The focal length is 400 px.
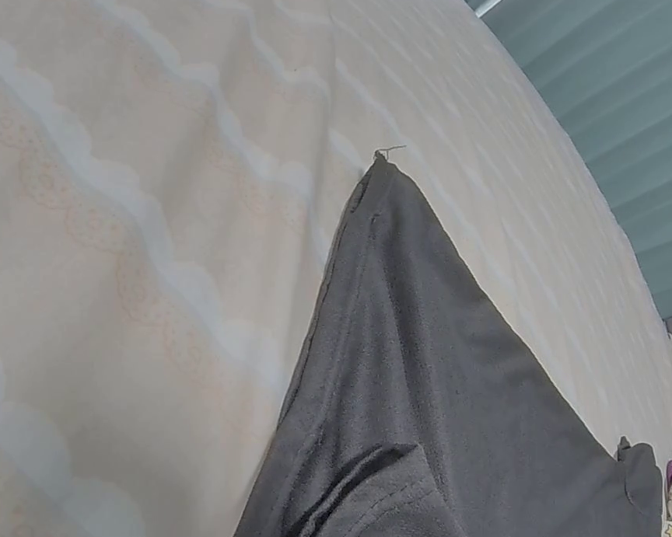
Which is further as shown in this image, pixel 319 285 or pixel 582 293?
pixel 582 293

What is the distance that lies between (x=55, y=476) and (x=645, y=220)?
6.073 ft

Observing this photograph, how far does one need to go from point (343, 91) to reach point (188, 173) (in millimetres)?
167

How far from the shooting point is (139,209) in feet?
0.47

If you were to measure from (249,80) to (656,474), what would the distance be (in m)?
0.62

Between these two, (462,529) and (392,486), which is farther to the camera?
(462,529)

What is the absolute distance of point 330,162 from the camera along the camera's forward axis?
23.8cm

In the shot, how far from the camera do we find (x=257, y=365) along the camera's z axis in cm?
14.4

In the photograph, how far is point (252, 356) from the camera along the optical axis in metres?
0.14

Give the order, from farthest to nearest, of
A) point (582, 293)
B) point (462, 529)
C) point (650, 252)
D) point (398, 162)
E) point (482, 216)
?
point (650, 252), point (582, 293), point (482, 216), point (398, 162), point (462, 529)

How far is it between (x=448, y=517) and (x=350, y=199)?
0.562 feet

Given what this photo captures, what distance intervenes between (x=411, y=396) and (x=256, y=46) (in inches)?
8.91

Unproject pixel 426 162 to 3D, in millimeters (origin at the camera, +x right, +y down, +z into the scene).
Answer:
(72, -86, 329)

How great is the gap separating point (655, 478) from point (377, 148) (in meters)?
0.53

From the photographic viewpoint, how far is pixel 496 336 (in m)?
0.27

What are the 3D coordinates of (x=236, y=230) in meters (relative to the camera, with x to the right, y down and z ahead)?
(-0.041, -0.017, 0.169)

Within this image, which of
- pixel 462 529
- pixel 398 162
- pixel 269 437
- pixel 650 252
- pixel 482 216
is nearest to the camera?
pixel 269 437

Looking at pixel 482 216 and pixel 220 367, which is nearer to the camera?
pixel 220 367

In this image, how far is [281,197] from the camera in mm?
194

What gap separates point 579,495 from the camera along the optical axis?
10.72 inches

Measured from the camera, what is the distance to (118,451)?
9.9 cm

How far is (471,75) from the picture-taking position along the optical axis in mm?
605

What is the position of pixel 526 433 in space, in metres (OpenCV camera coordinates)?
(0.133, 0.105, 0.247)
